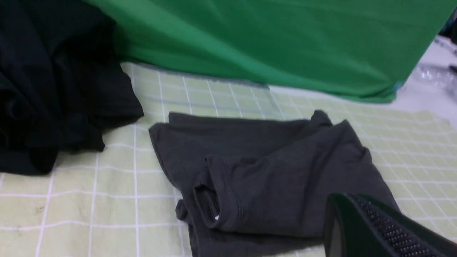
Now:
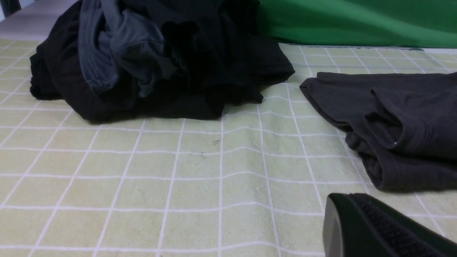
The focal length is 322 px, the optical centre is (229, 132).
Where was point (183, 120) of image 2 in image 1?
[2, 177]
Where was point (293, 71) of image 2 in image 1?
[142, 114]
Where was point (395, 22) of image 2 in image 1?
[249, 61]
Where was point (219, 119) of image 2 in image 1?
[48, 175]
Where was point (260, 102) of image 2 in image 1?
[101, 150]
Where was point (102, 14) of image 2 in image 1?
out of view
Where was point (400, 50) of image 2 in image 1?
[250, 88]
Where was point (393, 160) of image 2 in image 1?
[210, 239]
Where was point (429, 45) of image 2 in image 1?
[276, 83]
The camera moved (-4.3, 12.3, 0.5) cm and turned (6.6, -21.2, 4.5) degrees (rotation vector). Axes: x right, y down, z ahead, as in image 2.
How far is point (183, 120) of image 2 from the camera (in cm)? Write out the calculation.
Same point in image 1: (2, 177)
Lens distortion: small
With the camera's turn undone = (2, 177) rotated by (-6.6, 21.2, -4.5) degrees = (151, 217)
Disparity in y = 217 - 120 = 97 px
Pixels from centre = 217 - 132 = 85 px
Depth = (focal length * move down - pixels from centre * move ahead) / disparity = (322 * 12.3 - 85 * 0.5) / 97 = (3960.6 - 42.5) / 97 = 3918.1 / 97 = 40.4 cm
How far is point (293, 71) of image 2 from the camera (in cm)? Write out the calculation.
Same point in image 1: (142, 114)
Lens distortion: small
With the camera's turn undone = (142, 114) rotated by (-6.6, 21.2, -4.5) degrees = (264, 154)
Disparity in y = 154 - 71 = 83 px
Pixels from centre = 154 - 132 = 22 px
Depth = (focal length * move down - pixels from centre * move ahead) / disparity = (322 * 12.3 - 22 * 0.5) / 83 = (3960.6 - 11) / 83 = 3949.6 / 83 = 47.6 cm
